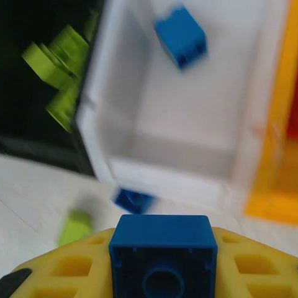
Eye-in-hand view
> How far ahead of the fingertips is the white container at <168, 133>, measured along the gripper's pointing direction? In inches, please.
5.9 inches
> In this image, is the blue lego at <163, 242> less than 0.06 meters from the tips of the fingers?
Yes
